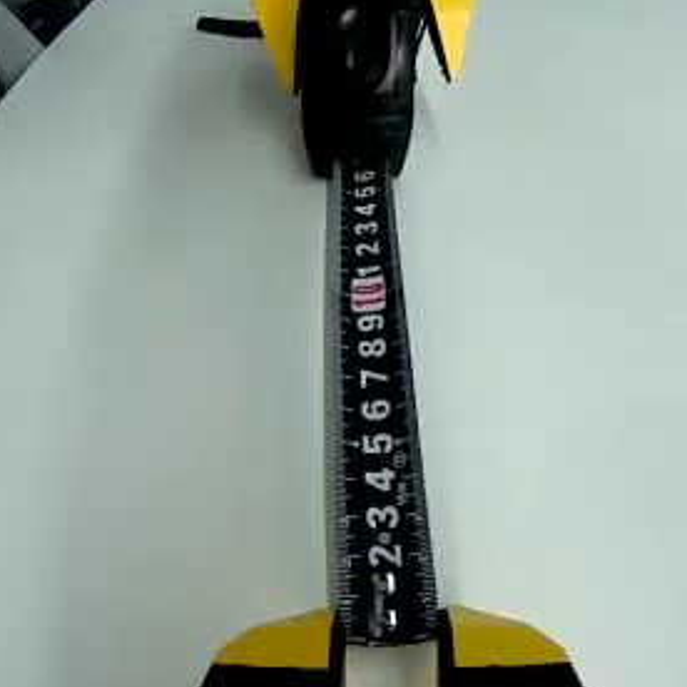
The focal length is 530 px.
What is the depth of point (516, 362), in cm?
16.7
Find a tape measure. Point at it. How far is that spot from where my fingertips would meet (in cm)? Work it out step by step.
Where the fingertips would meet: pixel (410, 607), depth ≈ 12.5 cm
Tape measure: pixel (389, 603), depth ≈ 11.5 cm
Forward = object depth − fingertip depth = 11.5 − 12.5 = -1.0 cm
Right of the fingertips ≈ -0.5 cm
Down from the fingertips ≈ -0.6 cm
Distance = √(forward² + right² + down²) = √((-1.0)² + (-0.5)² + (-0.6)²) = 1.3 cm
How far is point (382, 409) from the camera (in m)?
0.141
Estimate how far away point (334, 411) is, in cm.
14.3
